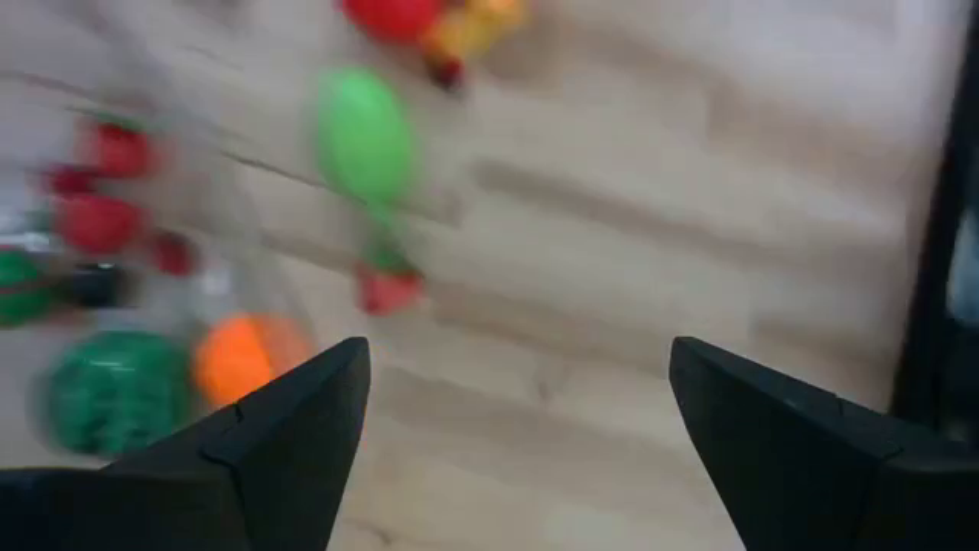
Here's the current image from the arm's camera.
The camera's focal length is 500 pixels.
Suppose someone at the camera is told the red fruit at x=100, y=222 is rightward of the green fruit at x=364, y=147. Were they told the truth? no
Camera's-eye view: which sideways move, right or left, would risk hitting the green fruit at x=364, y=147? left
